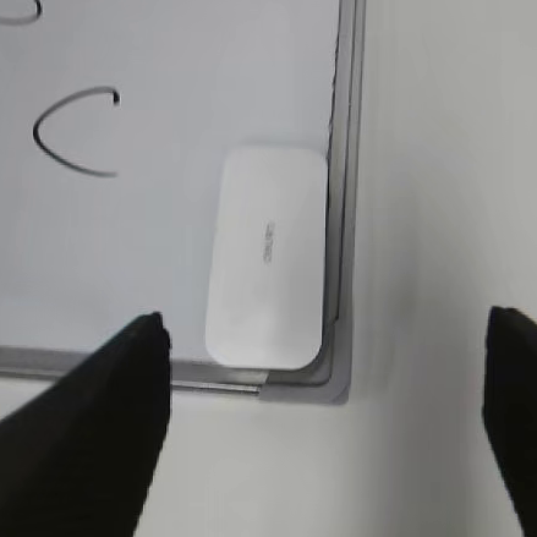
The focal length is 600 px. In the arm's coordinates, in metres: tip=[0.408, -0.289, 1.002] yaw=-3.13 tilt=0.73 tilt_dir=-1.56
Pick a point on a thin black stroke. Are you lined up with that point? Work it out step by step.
Thin black stroke: at (97, 91)
Spot straight below the gripper: (316, 388)
Offset right in the image ≈ -0.144 m
Offset up in the image ≈ 0.192 m
Image right, in the arm's axes = (cos(yaw), sin(yaw)) = (cos(-3.13), sin(-3.13)) = (-1.000, -0.012)
Image up, in the arm's axes = (-sin(yaw), cos(yaw)) = (0.012, -1.000)
Move = offset right × image right + offset up × image up = -0.144 × (-1.000, -0.012) + 0.192 × (0.012, -1.000) = (0.146, -0.190) m
Target = tip + move = (0.408, -0.289) + (0.146, -0.190) = (0.554, -0.479) m
Length of the move = √(0.146² + (-0.190)²) = 0.240 m
Lined up (within 0.02 m)? 0.240 ≥ 0.02, so no
